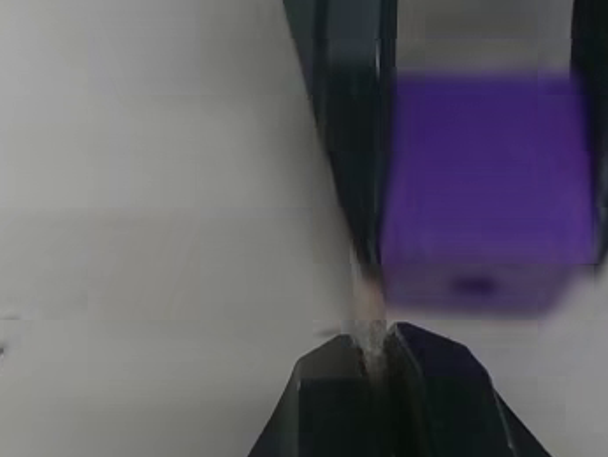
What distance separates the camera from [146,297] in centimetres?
12.5

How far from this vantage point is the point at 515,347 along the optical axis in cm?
11.5

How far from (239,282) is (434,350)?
45mm

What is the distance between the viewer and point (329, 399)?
77 millimetres

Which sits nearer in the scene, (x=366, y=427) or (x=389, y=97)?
(x=366, y=427)

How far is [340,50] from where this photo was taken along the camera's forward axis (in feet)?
0.311

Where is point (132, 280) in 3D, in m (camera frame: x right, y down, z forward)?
(-0.031, 0.009, 0.127)

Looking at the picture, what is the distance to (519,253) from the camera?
9.1cm

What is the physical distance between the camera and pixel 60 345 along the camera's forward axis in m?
0.123

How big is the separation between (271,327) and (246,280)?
0.033 ft

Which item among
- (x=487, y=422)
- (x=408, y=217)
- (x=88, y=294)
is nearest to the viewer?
(x=487, y=422)

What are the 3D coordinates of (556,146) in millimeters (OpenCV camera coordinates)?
(35, -11, 96)

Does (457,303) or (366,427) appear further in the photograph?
(457,303)

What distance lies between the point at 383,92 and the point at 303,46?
0.013 meters

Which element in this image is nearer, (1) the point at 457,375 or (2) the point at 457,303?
(1) the point at 457,375

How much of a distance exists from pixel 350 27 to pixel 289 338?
0.051m

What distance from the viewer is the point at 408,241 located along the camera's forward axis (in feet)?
0.306

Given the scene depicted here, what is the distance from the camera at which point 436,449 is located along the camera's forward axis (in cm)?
6.4

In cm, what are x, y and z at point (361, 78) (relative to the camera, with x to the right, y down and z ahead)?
(0.8, -2.0, 9.4)

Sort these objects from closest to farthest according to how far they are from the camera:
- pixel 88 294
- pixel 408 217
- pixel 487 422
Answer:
pixel 487 422 → pixel 408 217 → pixel 88 294

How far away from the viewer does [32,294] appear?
12.8 cm

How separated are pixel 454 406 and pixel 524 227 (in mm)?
30
